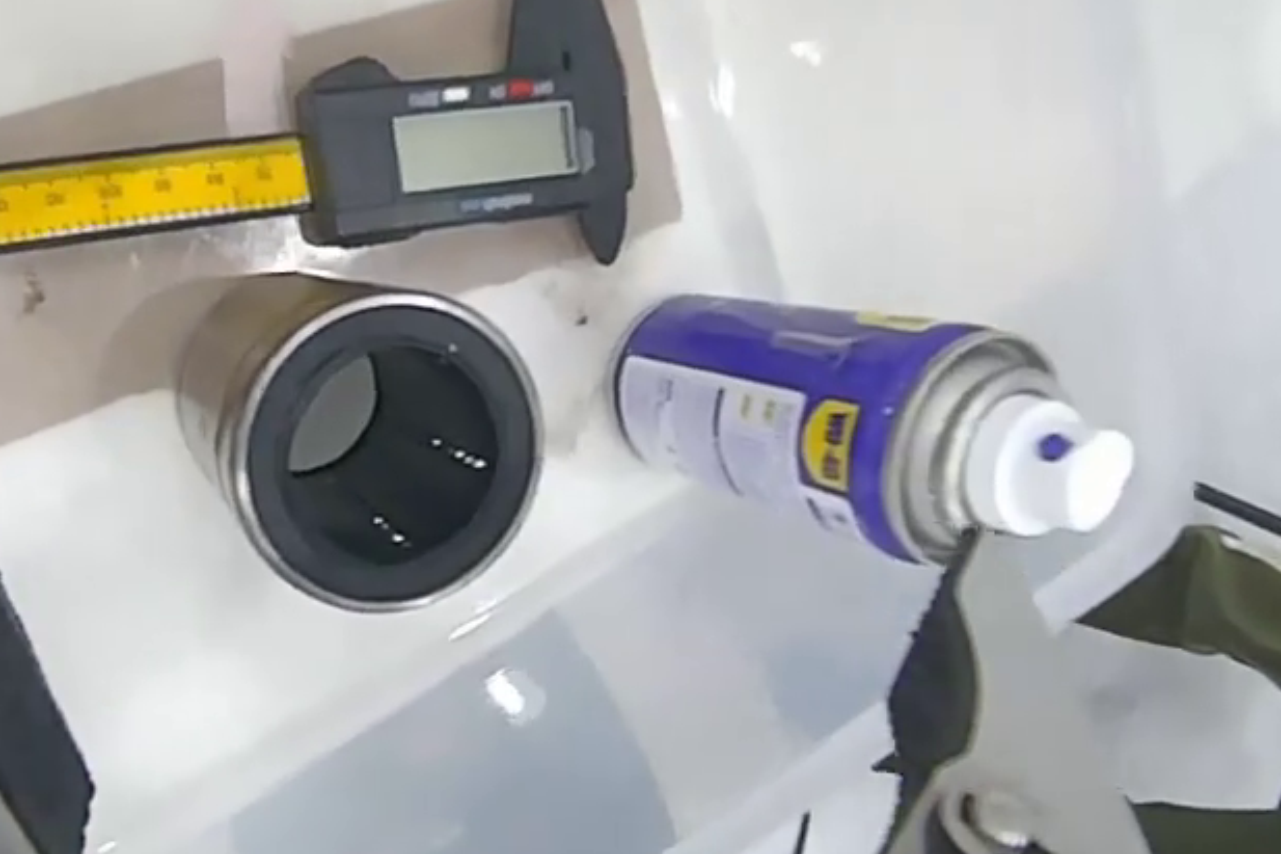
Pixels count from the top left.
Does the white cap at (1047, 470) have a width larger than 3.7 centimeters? Nope
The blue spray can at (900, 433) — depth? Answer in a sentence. From the viewpoint of this photo, the blue spray can at (900, 433) is 16.5 centimeters away.
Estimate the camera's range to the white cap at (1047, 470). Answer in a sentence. The white cap at (1047, 470) is at a depth of 15.5 centimeters.
